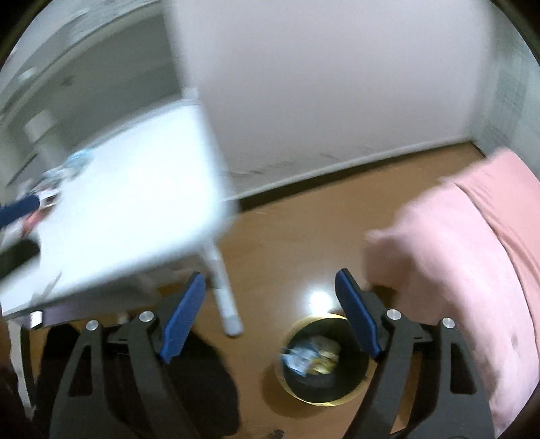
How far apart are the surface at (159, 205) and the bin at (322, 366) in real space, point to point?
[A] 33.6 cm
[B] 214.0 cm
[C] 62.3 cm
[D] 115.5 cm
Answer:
[C]
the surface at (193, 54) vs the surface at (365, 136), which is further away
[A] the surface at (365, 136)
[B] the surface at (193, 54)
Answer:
[A]
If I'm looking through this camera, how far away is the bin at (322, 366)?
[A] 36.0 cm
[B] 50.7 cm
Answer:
[B]
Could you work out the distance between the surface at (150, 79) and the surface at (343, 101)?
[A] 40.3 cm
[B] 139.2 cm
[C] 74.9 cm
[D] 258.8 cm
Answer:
[C]
